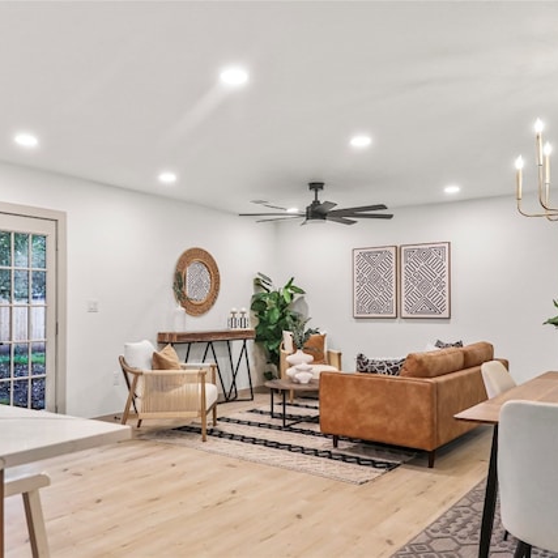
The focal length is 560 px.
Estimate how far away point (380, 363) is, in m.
4.441
